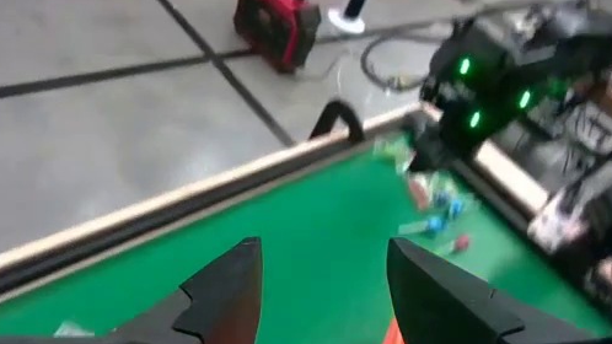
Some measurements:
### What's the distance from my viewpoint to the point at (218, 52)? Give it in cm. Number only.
233.7

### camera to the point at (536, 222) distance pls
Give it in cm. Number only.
70.3

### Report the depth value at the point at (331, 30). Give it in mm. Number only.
3006

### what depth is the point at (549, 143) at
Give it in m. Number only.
2.486

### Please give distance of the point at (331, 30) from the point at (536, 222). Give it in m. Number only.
2.580

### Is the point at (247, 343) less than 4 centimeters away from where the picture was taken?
no

